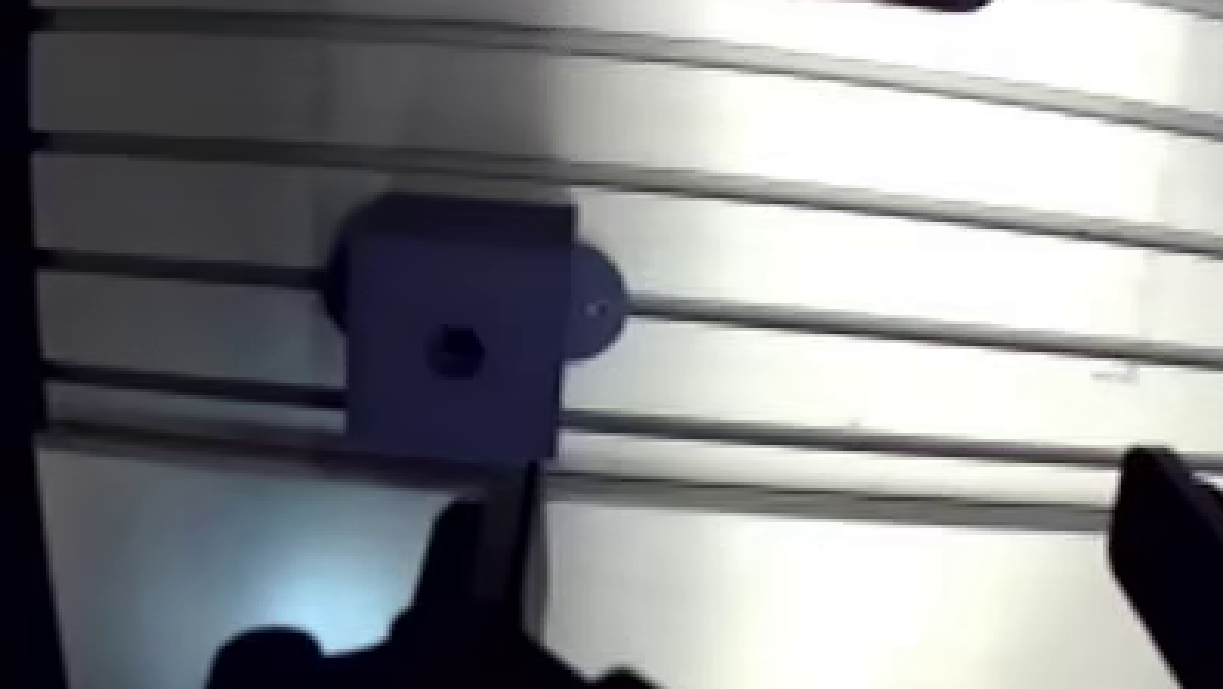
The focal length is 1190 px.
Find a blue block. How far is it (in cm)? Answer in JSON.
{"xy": [458, 261], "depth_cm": 38.5}
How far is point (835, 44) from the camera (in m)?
0.43
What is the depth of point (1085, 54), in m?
0.43
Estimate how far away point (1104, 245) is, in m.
0.46
